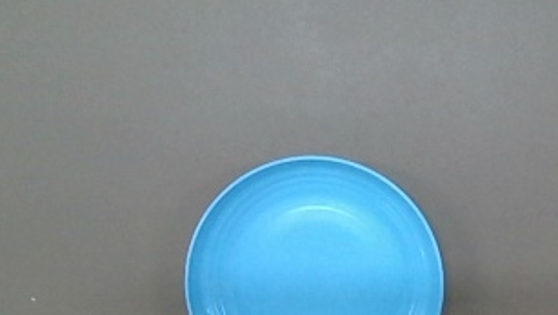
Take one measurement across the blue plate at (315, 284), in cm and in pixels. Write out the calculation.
True span ~ 20.0 cm
Edge pixels: (184, 284), (444, 284)
Span in pixels = 444 - 184 = 260 px
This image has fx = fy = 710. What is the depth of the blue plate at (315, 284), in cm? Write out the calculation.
Distance = focal length * true span / span in pixels = 710 * 20.0 / 260 = 54.6 cm
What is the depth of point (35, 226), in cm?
56.0
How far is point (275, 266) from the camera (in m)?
0.56
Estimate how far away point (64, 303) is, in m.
0.57
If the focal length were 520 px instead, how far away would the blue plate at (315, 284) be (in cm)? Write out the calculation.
Distance = focal length * true span / span in pixels = 520 * 20.0 / 260 = 40.0 cm
